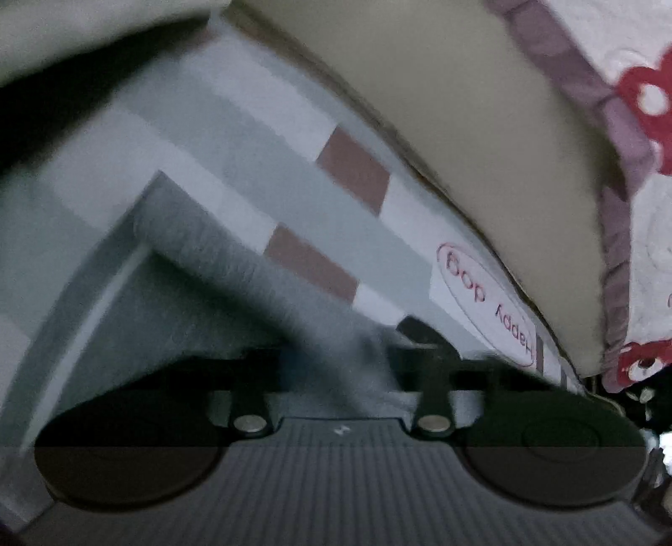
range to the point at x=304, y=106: 9.2 in
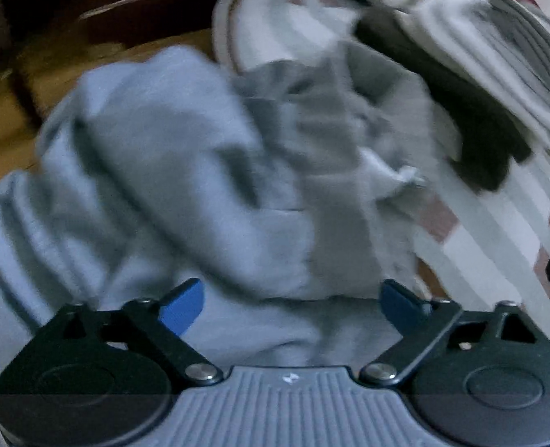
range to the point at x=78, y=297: 7.8 in
